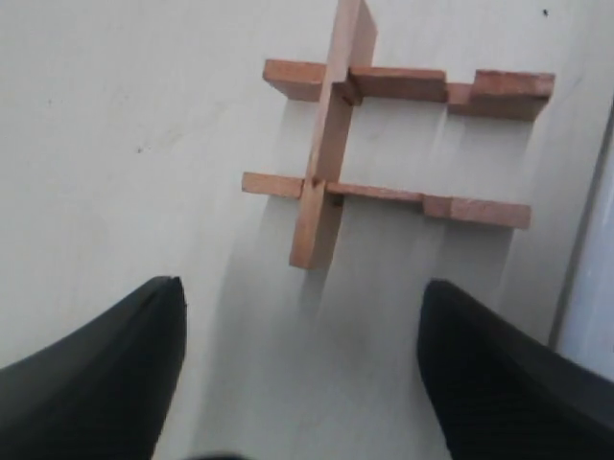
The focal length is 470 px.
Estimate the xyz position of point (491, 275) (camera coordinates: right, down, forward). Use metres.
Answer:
(0.053, 0.019, 0.136)

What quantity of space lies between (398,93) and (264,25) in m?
0.055

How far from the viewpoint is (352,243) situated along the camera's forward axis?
0.149m

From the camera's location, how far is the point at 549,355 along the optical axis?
8.1cm

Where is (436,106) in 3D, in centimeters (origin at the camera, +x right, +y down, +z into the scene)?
(4.0, -3.1, 14.3)

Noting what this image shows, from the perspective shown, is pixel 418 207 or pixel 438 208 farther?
pixel 418 207

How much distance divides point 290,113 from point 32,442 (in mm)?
121

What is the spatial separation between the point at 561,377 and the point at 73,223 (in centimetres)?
17.0

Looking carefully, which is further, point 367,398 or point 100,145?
point 100,145

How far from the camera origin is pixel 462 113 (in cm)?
13.9

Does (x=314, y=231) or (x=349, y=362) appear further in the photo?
(x=349, y=362)

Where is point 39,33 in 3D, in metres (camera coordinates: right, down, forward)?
(-0.108, -0.071, 0.194)

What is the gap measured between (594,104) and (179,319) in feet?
0.404

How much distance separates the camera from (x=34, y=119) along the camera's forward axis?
0.192m

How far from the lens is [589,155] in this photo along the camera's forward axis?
0.129 m

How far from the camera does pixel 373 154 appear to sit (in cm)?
14.8

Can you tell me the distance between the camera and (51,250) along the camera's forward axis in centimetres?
18.5

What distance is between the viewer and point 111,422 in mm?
80

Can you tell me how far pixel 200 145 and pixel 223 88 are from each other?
21 millimetres

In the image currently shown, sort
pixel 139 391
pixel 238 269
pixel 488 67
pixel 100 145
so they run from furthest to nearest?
pixel 100 145 → pixel 238 269 → pixel 488 67 → pixel 139 391

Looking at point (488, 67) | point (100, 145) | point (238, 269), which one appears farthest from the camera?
point (100, 145)

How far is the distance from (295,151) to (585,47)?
88 millimetres

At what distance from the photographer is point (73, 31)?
18.8cm
